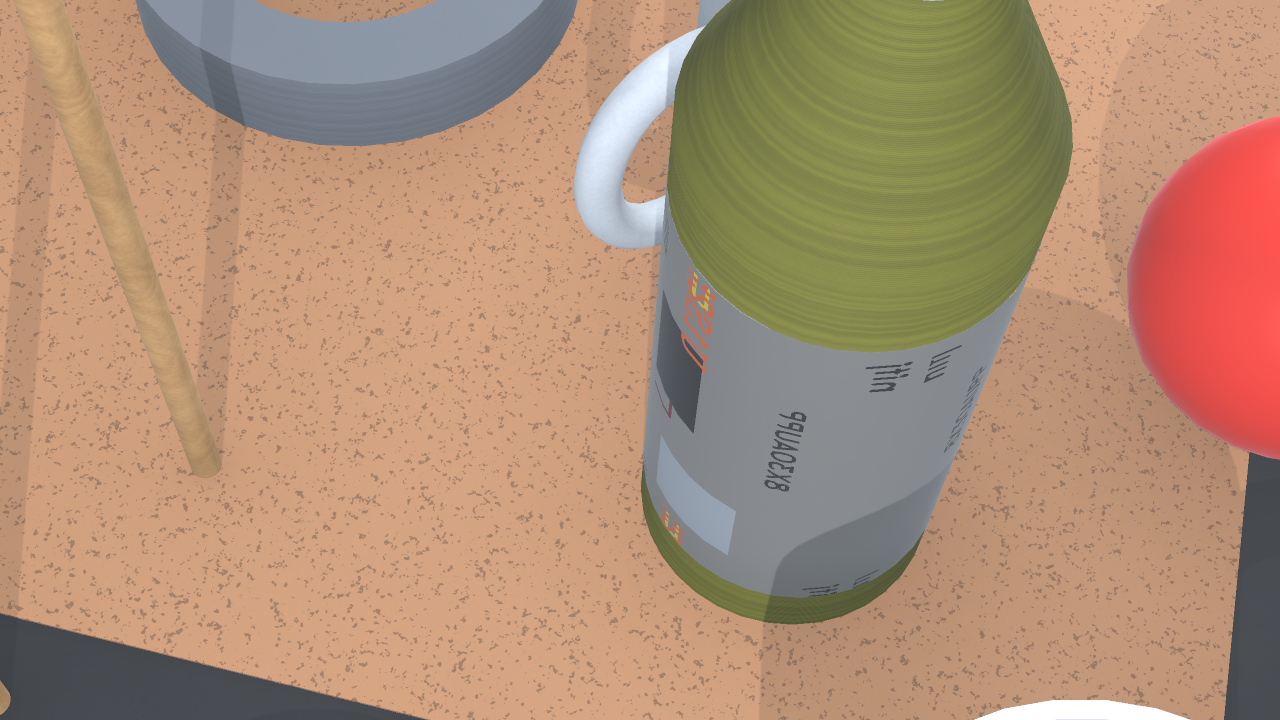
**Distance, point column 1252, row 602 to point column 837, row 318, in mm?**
164

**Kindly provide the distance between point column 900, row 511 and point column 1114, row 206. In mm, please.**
130

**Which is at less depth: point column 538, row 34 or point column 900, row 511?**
point column 900, row 511

